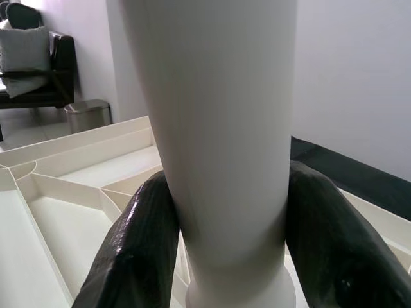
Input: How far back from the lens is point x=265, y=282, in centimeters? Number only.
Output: 8
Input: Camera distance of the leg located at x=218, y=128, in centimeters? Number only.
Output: 6
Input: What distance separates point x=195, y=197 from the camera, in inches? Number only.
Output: 3
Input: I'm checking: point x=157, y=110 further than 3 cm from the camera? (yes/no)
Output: Yes.
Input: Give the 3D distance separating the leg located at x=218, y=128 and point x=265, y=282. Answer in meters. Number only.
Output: 0.05
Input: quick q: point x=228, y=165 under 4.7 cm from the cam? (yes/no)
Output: No.
